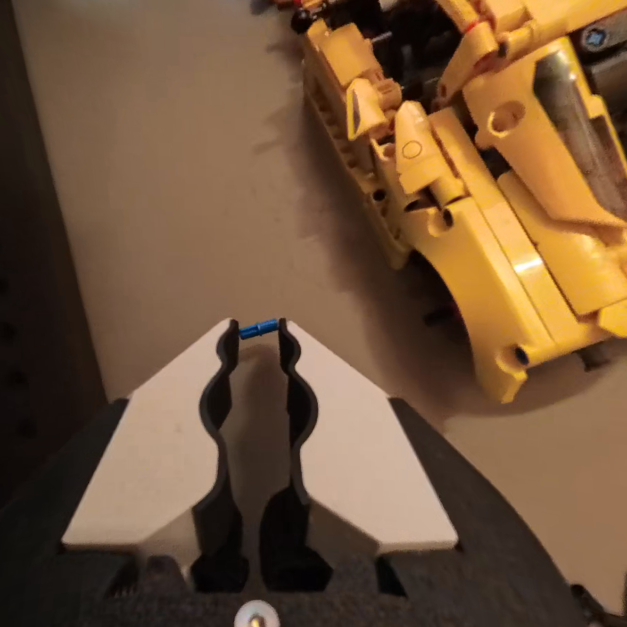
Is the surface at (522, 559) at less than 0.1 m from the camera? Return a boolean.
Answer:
True
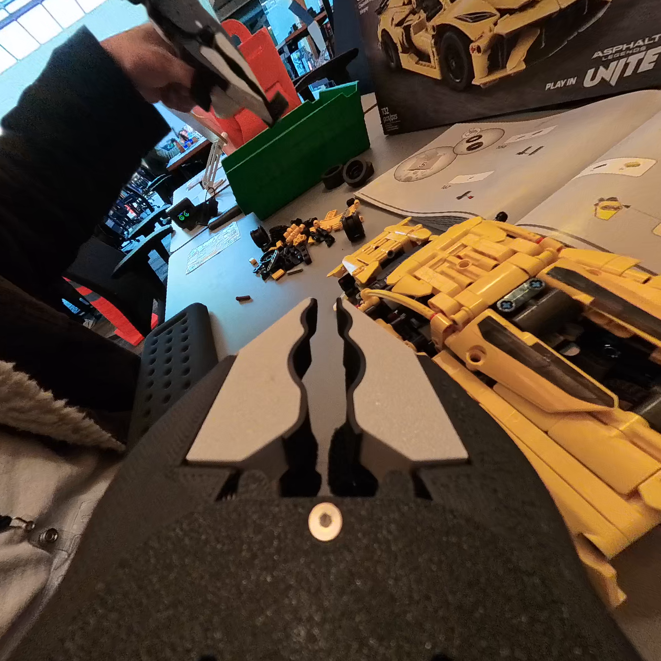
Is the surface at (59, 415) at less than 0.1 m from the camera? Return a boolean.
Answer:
False
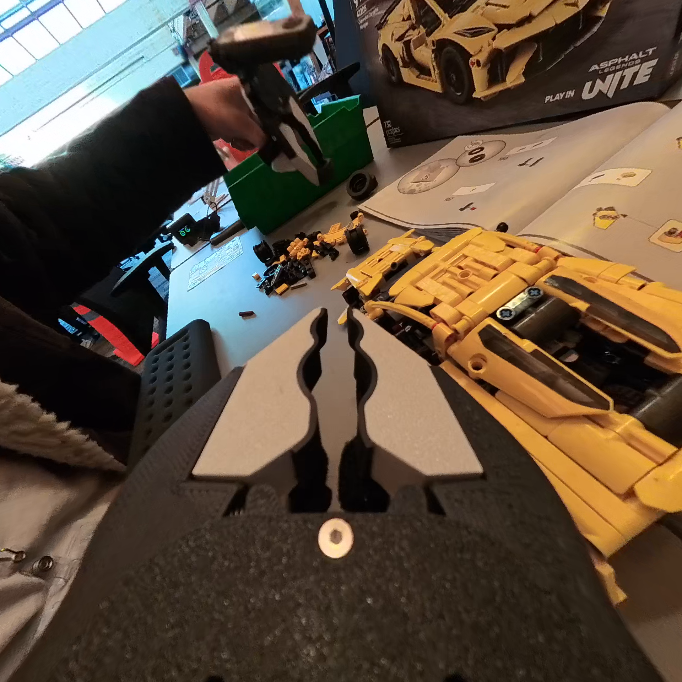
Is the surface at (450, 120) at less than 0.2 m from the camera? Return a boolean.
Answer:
False
